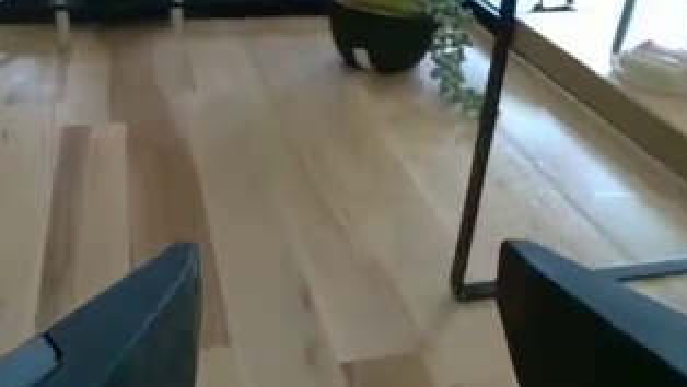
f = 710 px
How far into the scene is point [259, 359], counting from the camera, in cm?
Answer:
32.0 centimeters.
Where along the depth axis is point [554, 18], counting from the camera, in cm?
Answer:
29.4 centimeters.
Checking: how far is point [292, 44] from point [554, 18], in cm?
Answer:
39.3 centimeters.
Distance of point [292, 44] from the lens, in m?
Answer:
0.656 meters.
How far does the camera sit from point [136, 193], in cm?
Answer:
42.2 centimeters.
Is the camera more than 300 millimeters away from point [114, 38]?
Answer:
Yes.
